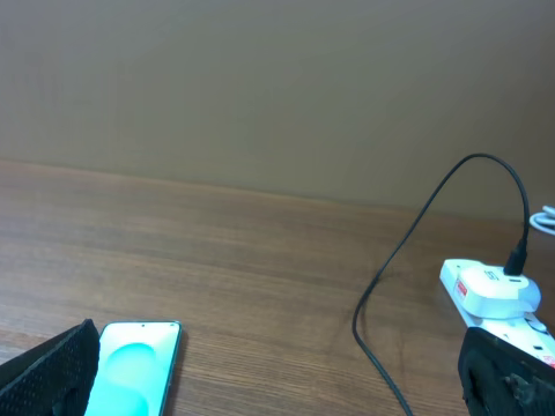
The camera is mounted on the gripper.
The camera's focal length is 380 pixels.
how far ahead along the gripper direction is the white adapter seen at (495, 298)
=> approximately 20.0 centimeters
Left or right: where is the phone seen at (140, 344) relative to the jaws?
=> left
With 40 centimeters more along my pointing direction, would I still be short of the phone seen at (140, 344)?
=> no
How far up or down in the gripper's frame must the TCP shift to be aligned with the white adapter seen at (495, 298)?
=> 14.3 centimeters down
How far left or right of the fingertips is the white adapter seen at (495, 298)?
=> 19.3 centimeters to the right
